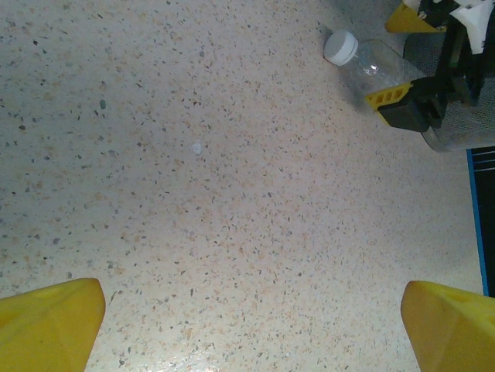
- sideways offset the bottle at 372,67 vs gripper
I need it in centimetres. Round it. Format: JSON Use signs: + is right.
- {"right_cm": 13}
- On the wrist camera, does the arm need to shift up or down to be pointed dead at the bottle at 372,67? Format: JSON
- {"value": "up"}
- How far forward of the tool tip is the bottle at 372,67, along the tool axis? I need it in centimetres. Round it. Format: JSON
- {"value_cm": 27}
